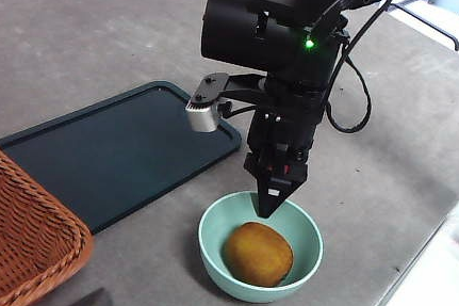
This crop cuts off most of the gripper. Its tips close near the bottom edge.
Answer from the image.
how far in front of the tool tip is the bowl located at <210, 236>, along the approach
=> Close to 32.7 centimeters.
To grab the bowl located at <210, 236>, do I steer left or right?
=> I'd say left.
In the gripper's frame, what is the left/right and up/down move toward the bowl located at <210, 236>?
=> The gripper should go 8.4 centimeters to the left and 14.7 centimeters down.
